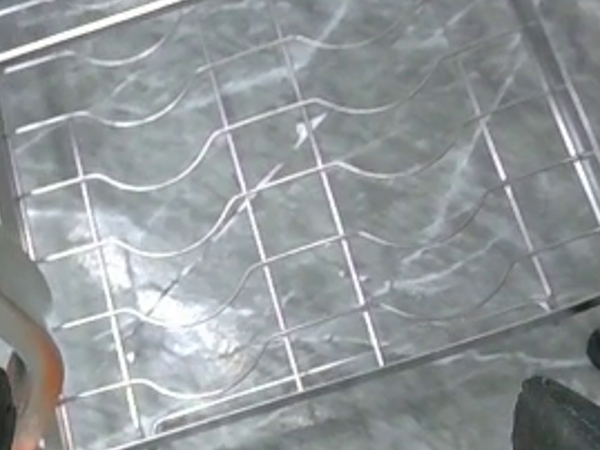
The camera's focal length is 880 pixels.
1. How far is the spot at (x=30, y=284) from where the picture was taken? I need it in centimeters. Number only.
23.9
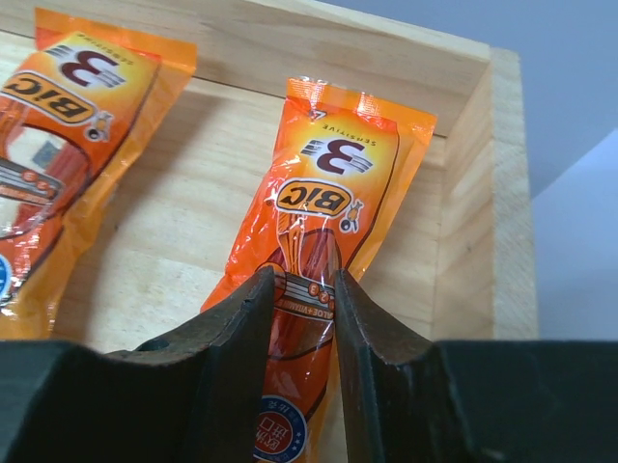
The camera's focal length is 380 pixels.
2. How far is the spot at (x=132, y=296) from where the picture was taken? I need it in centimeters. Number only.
15.8
